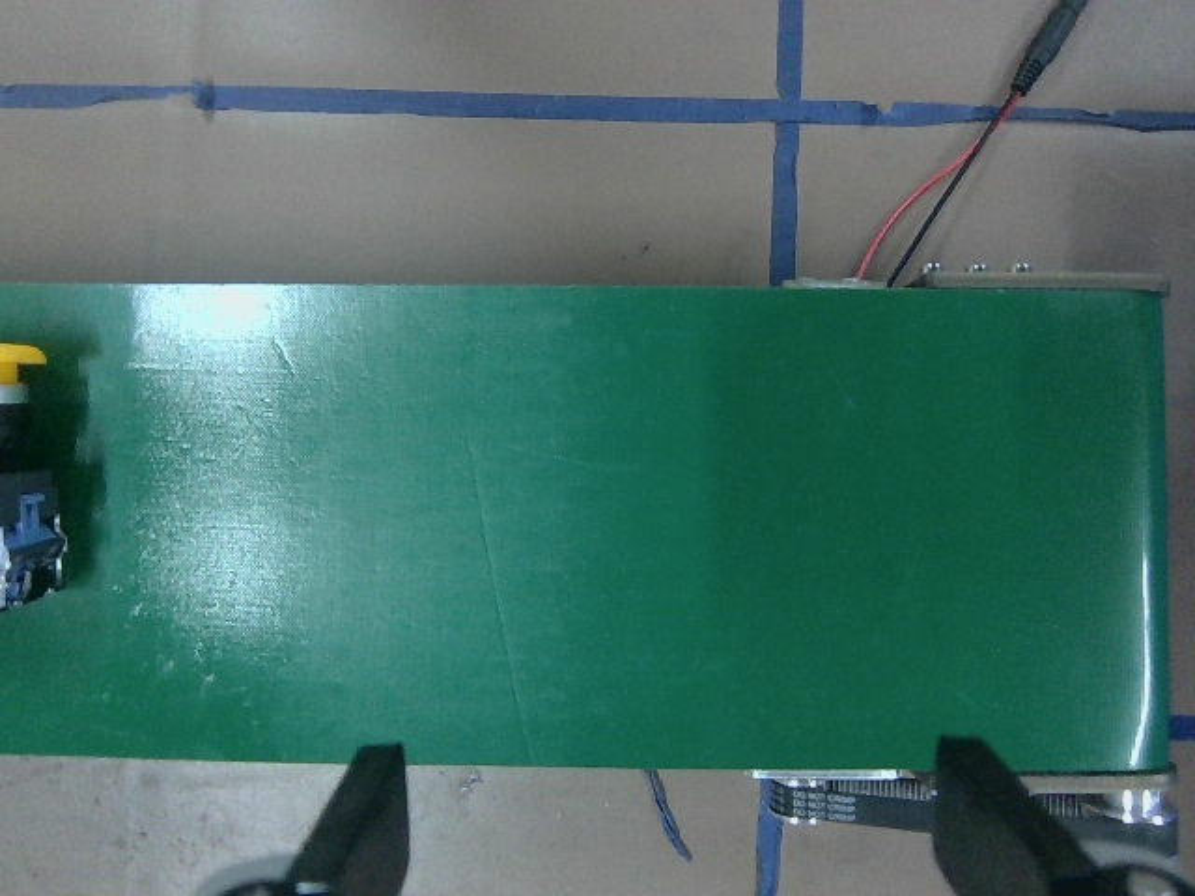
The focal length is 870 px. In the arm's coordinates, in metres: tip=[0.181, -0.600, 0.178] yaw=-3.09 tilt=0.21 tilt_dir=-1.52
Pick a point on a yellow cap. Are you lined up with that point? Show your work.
Yellow cap: pixel (14, 355)
Spot straight below the gripper: (644, 673)
Offset right in the image: about -0.194 m
Offset up in the image: about 0.103 m
Image right, in the arm's axes = (cos(yaw), sin(yaw)) = (cos(-3.09), sin(-3.09)) = (-0.999, -0.052)
Image up, in the arm's axes = (-sin(yaw), cos(yaw)) = (0.052, -0.999)
Move = offset right * image right + offset up * image up = -0.194 * (-0.999, -0.052) + 0.103 * (0.052, -0.999) = (0.199, -0.093) m
New position = tip + move = (0.181, -0.600) + (0.199, -0.093) = (0.380, -0.693) m
Distance to move = sqrt(0.199^2 + (-0.093)^2) = 0.220 m
Lined up (within 0.02 m)? 0.220 >= 0.02, so no
